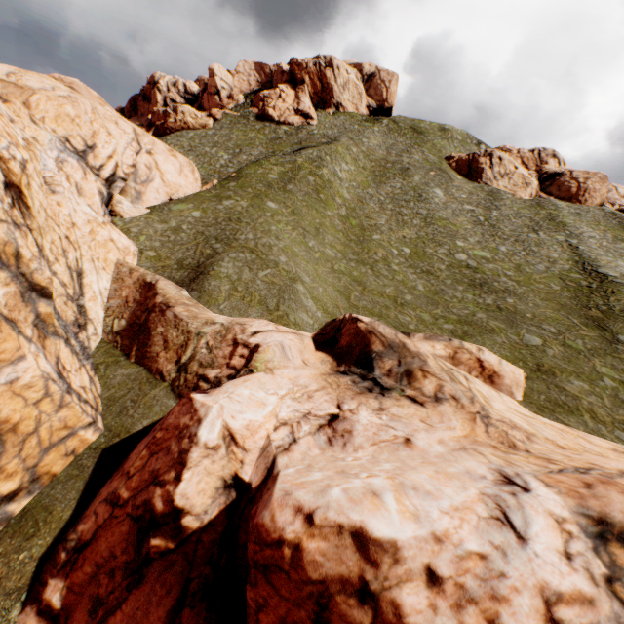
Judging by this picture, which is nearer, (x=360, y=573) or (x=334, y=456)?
(x=360, y=573)

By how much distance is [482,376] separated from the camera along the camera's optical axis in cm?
1717

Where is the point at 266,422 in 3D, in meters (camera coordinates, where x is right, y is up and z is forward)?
(-1.57, -3.83, 10.80)

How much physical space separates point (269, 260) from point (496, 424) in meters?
16.5

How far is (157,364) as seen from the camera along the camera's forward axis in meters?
15.3

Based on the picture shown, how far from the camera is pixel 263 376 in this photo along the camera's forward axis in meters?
13.3

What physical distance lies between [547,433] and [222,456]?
12.2 meters

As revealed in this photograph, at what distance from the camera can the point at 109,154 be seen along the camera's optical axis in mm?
22344

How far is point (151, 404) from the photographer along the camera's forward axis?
14.0m

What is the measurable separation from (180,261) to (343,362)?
13.6 m

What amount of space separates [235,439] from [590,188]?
64589mm

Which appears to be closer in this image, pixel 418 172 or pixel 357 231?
pixel 357 231

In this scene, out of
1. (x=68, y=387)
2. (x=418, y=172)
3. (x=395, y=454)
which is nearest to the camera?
(x=395, y=454)

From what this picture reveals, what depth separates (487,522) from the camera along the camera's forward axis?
245 inches

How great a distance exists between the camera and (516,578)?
550cm

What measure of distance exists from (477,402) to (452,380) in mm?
1382

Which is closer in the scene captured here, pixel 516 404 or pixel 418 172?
pixel 516 404

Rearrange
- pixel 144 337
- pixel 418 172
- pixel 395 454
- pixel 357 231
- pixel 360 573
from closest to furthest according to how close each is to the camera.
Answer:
1. pixel 360 573
2. pixel 395 454
3. pixel 144 337
4. pixel 357 231
5. pixel 418 172

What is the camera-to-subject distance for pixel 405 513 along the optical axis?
604 cm

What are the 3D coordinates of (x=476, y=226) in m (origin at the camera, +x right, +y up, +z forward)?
(20.67, 10.73, 39.25)

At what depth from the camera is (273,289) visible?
2048 cm

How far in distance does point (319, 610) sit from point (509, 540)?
3820 mm

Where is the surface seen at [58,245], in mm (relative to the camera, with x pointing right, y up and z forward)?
(-11740, 3087, 14422)
